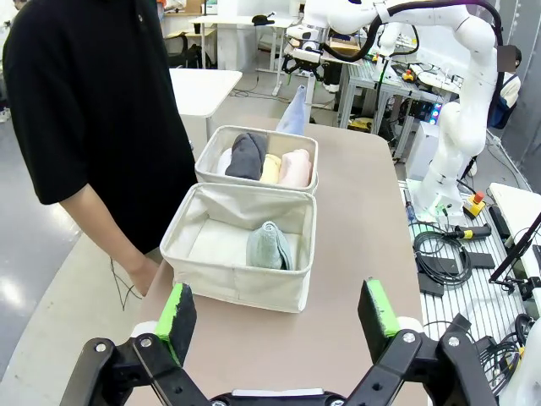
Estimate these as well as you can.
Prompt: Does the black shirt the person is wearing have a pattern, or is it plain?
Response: It looks plain

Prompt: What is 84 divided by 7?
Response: 12

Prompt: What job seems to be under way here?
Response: Sorting rolled cloths into bins

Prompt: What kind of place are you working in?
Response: It looks like a robotics lab or workshop, with tables, cables and a white robot arm.

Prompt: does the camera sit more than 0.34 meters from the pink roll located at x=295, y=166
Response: yep

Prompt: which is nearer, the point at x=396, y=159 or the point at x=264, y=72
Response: the point at x=396, y=159

